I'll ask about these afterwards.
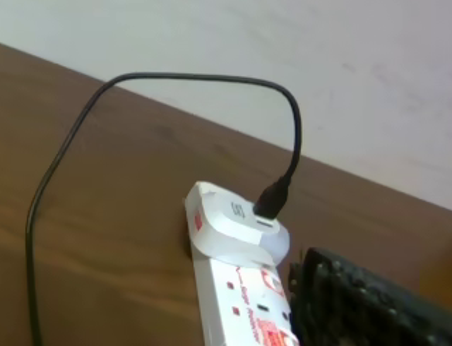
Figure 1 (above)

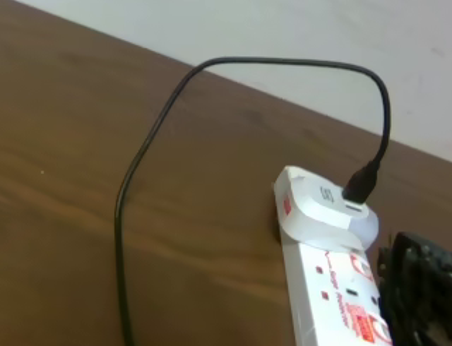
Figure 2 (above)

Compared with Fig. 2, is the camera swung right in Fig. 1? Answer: Yes
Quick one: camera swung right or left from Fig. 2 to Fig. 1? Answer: Right
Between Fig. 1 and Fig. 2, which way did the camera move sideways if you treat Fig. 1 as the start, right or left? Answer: Left
